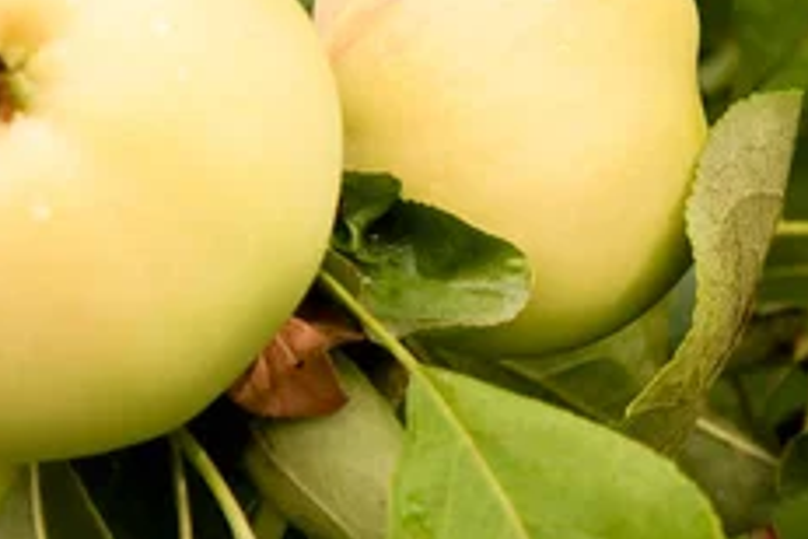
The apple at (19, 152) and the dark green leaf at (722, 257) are 0.088 metres apart.
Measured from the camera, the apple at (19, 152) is 0.352 metres away.
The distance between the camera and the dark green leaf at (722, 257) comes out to 0.394 metres.
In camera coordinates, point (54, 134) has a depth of 0.354 metres.
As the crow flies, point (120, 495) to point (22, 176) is 0.077 metres.
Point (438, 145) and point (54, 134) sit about 0.058 metres from each other.
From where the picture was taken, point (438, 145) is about 0.397 metres away.
